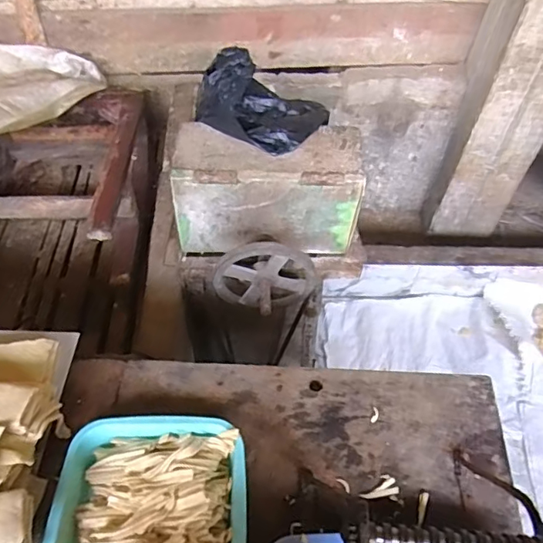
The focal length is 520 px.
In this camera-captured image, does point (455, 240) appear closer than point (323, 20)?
No

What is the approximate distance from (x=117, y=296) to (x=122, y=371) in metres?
0.54

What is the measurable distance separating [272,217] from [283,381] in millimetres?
374

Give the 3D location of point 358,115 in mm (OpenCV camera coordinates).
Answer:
(286, -514, 1709)

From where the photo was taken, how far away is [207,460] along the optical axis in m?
0.64

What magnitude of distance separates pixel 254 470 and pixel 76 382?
0.28 m

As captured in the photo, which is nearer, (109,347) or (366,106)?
(109,347)

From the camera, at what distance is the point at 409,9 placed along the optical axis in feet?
5.09

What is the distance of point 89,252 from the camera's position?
1366mm

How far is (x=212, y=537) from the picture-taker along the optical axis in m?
0.59

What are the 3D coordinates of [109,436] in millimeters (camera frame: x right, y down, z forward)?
(-208, 211, 666)

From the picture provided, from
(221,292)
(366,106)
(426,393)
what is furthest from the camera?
(366,106)

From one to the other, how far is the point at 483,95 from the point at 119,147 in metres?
1.07

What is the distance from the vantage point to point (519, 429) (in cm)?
156.9

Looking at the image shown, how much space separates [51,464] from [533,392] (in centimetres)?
144.0

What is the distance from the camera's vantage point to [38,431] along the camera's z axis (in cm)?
61.5

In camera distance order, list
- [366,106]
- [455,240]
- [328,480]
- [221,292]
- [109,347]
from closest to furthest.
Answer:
[328,480] → [221,292] → [109,347] → [366,106] → [455,240]

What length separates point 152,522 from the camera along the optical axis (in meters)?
0.59

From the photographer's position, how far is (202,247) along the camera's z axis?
108.7 centimetres

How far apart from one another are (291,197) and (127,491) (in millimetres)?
569

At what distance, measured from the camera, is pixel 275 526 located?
62.1 cm

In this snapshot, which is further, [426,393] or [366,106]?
[366,106]

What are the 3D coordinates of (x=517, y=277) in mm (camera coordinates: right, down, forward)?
(807, 19, 1707)
